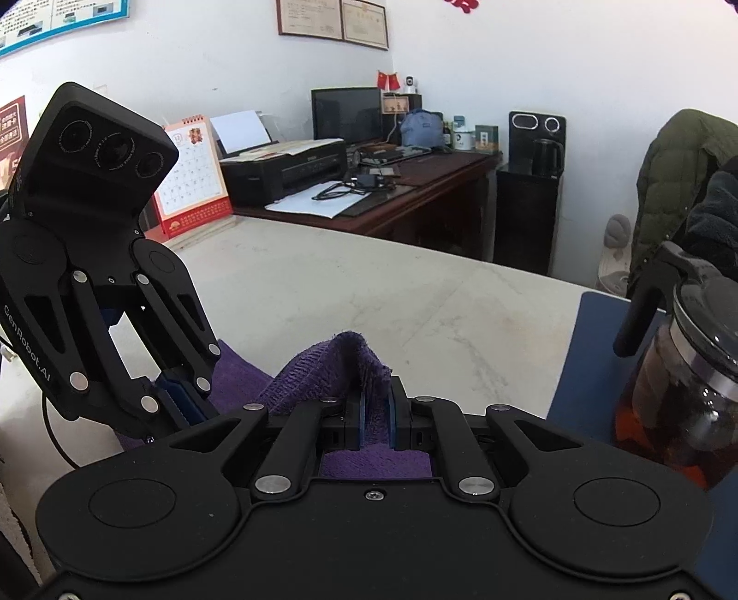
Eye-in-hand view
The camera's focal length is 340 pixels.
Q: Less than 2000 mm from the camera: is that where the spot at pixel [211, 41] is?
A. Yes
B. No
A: A.
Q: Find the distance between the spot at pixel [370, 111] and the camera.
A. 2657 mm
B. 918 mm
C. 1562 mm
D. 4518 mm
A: C.
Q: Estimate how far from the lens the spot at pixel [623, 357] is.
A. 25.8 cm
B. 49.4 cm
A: A.
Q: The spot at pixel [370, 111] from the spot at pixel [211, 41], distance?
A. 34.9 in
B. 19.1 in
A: A.
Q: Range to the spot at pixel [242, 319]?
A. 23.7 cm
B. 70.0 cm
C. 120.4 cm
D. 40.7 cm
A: D.
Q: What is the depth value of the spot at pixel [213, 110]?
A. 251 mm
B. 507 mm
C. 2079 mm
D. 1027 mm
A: D.
